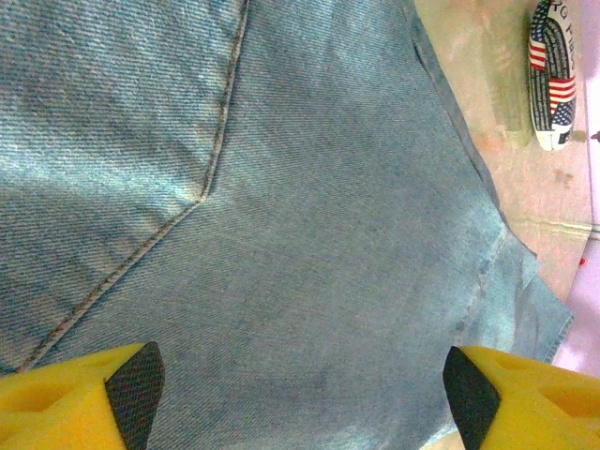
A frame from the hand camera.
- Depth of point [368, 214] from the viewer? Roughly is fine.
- approximately 22 centimetres
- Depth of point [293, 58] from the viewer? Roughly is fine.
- approximately 16 centimetres
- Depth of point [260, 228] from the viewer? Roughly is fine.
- approximately 17 centimetres
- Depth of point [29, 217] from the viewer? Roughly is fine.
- approximately 11 centimetres
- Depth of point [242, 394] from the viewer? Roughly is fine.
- approximately 18 centimetres
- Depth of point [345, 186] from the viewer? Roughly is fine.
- approximately 20 centimetres
